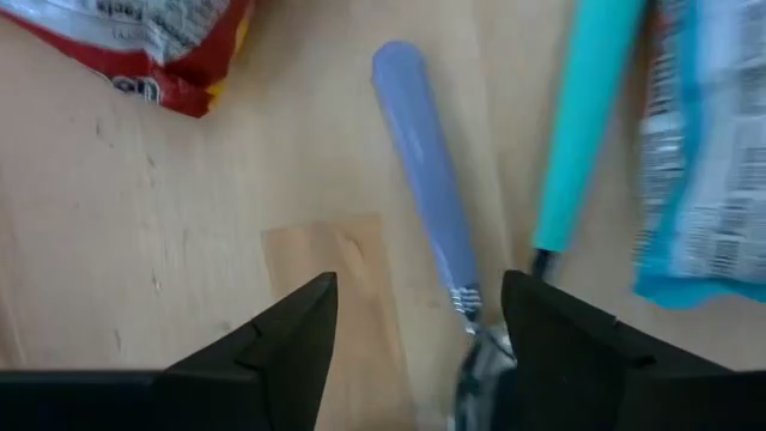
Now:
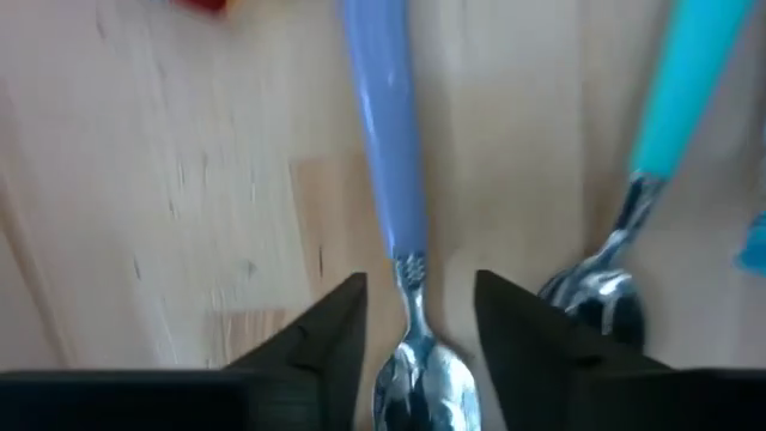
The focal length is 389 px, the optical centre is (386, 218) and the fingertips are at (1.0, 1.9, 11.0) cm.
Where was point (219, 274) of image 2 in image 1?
[196, 336]
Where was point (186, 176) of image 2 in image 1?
[168, 251]
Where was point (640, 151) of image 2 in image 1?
[542, 224]
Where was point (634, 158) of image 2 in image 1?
[540, 227]
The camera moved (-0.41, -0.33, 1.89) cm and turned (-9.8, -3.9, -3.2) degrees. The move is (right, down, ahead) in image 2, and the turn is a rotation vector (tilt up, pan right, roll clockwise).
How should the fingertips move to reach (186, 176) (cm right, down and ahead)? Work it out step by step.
Same point in image 1: (168, 251)
Lens distortion: small
With the camera's turn undone = (168, 251) rotated by (9.8, 3.9, 3.2) degrees = (201, 173)
Parallax in x = 201 - 186 = 15 px
Pixels from centre = 201 - 386 = -185 px
Depth = (focal length × move right - pixels from centre × move ahead) / parallax = (389 × (-0.41) - (-185) × 1.89) / 15 = (-159.49 - (-349.65)) / 15 = 190.16 / 15 = 12.7 cm
Right of the camera = (x - centre x) × depth / focal length = (186 - 386) × 12.7 / 389 = -6.5 cm
Down from the camera = (y - centre y) × depth / focal length = (176 - 218) × 12.7 / 389 = -1.4 cm
Offset = (right, down, depth) - fingertips = (-6.5, -1.4, 12.7) - (1.0, 1.9, 11.0) = (-7.5, -3.3, 1.7) cm
Would closing now pinch that exact spot? no
